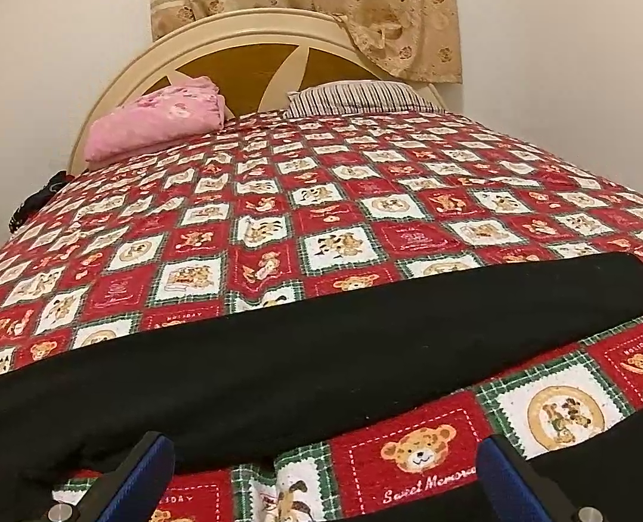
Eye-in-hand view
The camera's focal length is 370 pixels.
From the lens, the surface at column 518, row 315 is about 25.2 cm away.
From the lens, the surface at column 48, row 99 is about 140.2 cm away.
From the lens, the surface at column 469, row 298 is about 28.5 cm away.
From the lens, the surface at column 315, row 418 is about 21.3 cm away.
